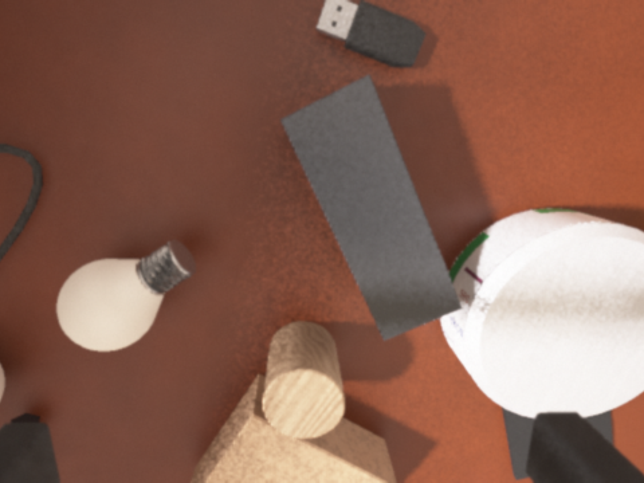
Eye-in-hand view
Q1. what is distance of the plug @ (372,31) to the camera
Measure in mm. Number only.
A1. 141

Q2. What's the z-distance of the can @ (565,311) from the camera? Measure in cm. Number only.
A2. 14.9

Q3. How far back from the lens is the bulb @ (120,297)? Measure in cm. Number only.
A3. 13.9

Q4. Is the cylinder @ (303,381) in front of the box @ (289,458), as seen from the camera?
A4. yes

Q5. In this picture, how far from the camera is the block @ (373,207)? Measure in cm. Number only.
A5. 12.9

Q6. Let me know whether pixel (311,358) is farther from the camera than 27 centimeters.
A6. no

